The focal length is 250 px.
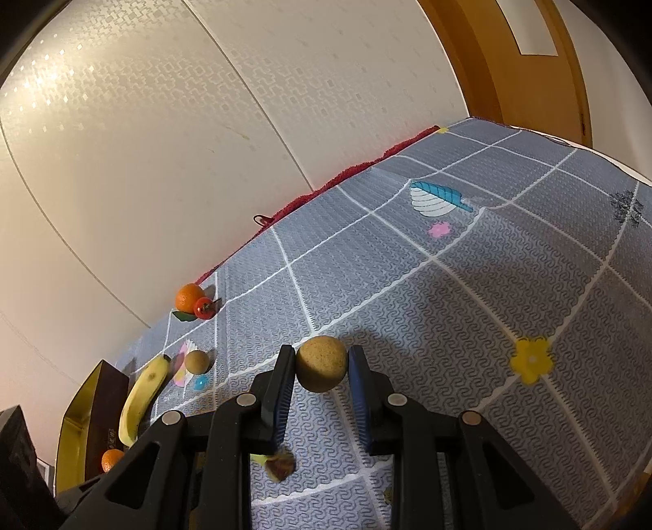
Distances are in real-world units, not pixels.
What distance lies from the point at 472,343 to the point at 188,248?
0.391 meters

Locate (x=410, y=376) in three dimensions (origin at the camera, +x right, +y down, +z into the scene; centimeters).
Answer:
(5.1, 5.2, 12.9)

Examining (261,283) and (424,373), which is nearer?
(424,373)

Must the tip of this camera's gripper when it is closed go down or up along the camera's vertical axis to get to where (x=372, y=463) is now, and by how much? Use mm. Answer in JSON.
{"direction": "down", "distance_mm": 57}

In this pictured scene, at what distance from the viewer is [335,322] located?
0.186m

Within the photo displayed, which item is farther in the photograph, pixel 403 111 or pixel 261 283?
pixel 403 111

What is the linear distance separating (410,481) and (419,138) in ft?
1.452

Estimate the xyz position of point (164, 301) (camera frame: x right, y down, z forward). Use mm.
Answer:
(-283, 31, 392)

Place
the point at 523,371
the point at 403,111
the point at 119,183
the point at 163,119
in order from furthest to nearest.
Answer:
the point at 403,111 → the point at 119,183 → the point at 163,119 → the point at 523,371

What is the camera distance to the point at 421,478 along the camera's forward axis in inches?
1.76

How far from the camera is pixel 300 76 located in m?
0.265

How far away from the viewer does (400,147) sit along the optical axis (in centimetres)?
34.9

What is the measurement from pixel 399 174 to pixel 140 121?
36.9cm

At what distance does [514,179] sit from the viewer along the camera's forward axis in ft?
0.609

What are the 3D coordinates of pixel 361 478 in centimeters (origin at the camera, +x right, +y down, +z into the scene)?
(2.1, 10.1, 10.1)

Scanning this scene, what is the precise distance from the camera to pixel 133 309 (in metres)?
0.378

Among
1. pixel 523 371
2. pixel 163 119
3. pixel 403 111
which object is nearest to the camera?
pixel 523 371

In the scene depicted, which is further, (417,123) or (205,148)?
(417,123)

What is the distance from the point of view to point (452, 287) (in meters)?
0.153

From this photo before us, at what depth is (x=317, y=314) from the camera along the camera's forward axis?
200mm

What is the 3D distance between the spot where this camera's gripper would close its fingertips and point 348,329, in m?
0.049

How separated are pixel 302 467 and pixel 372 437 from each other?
3.32 inches

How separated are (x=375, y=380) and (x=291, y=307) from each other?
0.138 m

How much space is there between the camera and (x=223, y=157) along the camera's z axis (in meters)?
0.304

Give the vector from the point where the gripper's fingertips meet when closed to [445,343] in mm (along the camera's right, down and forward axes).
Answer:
(72, -2, 2)

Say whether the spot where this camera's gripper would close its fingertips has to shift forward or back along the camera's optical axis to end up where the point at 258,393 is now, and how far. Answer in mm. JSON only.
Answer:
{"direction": "back", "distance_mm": 46}

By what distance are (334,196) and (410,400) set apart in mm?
291
